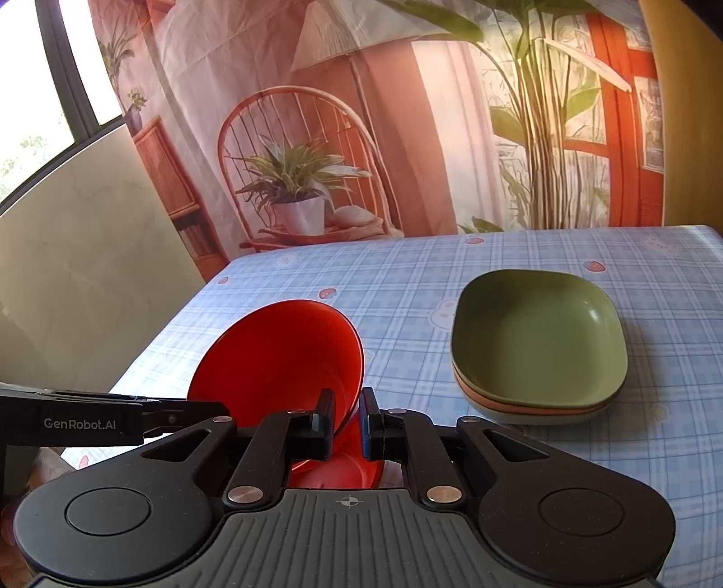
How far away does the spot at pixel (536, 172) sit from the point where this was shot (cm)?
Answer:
The spot at pixel (536, 172) sits about 44.9 centimetres away.
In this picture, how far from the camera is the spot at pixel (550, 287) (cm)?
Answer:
About 27.8 centimetres from the camera.
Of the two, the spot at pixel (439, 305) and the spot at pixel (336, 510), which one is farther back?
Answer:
My answer is the spot at pixel (439, 305).
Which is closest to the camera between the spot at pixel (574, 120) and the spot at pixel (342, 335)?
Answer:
It looks like the spot at pixel (342, 335) is nearer.
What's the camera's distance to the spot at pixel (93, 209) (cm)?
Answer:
Close to 87.6 centimetres.
